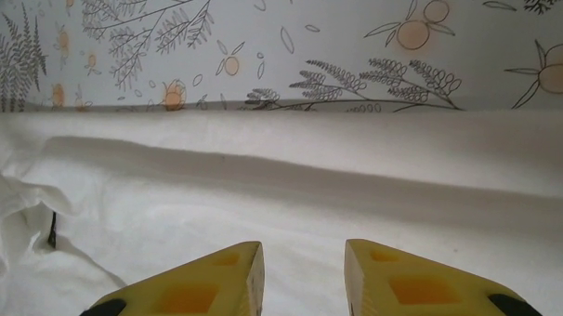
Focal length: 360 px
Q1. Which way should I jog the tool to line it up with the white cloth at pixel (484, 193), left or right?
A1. Right

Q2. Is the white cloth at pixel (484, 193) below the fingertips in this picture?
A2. No

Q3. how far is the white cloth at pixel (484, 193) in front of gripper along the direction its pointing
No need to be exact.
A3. ~3 cm

